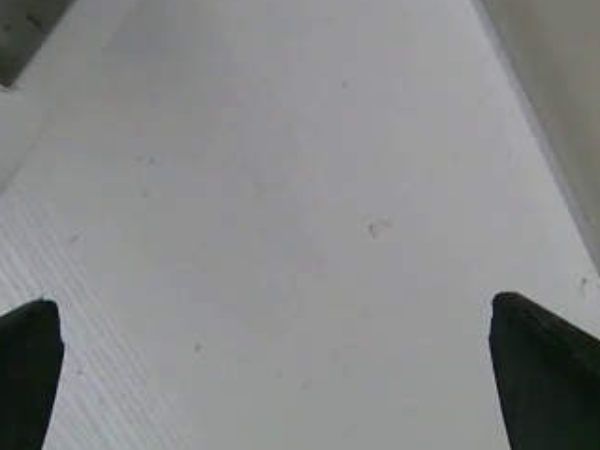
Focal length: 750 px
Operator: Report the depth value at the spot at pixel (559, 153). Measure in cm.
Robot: Its depth is about 60.0 centimetres.
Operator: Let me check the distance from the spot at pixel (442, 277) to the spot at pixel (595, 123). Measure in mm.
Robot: I get 194 millimetres.
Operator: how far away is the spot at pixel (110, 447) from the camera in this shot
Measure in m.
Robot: Maybe 0.364 metres.
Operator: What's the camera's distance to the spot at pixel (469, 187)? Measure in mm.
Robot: Somewhere near 528 millimetres.
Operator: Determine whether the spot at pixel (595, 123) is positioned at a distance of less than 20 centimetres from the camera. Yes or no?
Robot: No
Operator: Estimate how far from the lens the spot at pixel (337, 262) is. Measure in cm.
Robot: The spot at pixel (337, 262) sits about 45.4 centimetres away.
